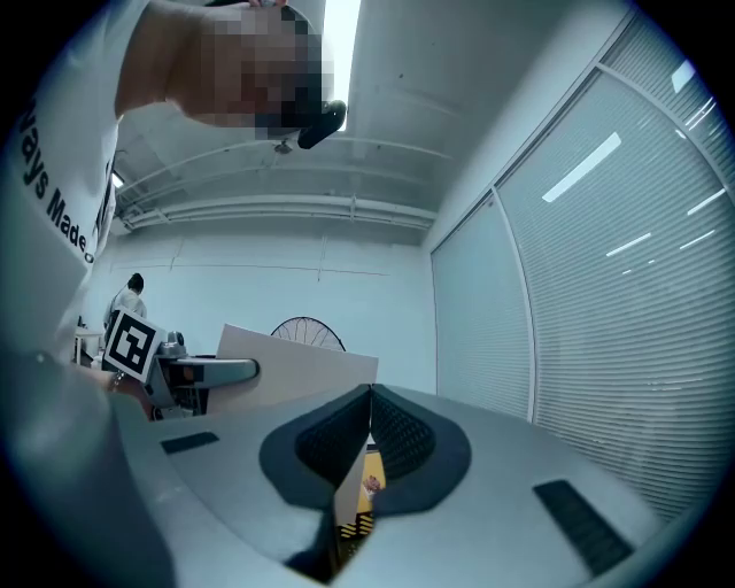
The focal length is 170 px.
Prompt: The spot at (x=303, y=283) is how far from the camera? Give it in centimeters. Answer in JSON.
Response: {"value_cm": 216.0}

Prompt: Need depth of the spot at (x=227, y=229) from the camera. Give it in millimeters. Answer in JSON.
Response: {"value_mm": 2310}

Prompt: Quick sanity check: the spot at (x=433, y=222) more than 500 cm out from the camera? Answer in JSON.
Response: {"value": false}

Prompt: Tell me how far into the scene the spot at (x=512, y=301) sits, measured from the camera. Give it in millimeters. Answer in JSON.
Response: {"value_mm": 932}

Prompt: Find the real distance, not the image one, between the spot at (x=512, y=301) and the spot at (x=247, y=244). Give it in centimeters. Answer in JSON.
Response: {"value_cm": 316.4}

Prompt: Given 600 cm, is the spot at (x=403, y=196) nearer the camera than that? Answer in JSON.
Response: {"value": true}

